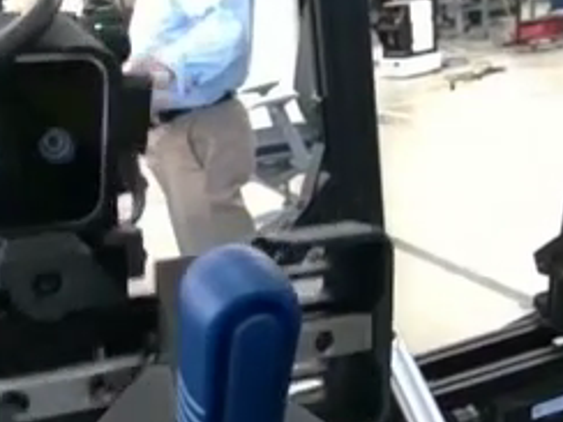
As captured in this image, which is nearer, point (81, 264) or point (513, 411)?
point (81, 264)

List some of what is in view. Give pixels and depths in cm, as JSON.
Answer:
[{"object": "dark blue razor", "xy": [222, 411], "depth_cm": 7.1}]

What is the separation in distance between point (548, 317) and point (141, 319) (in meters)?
0.710

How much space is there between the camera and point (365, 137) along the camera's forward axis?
0.646 metres

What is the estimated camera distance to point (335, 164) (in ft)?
2.097

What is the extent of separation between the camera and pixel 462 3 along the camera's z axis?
534.4cm

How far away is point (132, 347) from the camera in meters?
0.176

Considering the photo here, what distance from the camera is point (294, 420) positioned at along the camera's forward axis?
0.085m

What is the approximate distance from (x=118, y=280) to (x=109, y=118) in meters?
0.039

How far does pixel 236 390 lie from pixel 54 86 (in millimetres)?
114

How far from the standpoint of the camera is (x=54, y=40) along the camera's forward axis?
0.544 feet

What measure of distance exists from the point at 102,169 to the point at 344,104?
1.562 feet

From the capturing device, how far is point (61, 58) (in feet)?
0.538

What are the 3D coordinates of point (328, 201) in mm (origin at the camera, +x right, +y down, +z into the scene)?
(36, -6, 641)

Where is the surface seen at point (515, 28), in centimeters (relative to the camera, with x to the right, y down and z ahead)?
(149.6, -118.1, 545.5)

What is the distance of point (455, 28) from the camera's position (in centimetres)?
538.2
